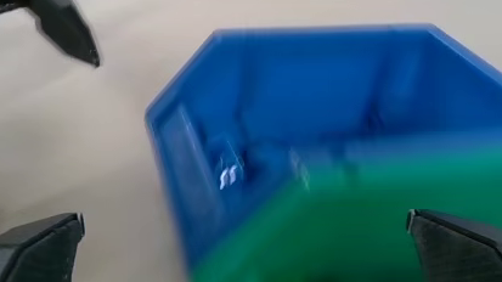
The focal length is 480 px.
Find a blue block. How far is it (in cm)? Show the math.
Position in the image: (265, 101)
Edges: (159, 164), (477, 57)
Apparent size = sqrt((477 - 159)^2 + (164 - 57)^2) = 336 px
Actual size: about 18.0 cm
Depth = focal length * actual size / apparent size = 480 * 18.0 / 336 = 25.7 cm
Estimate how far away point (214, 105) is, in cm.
27.5
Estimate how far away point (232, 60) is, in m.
0.263
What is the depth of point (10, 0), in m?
0.269
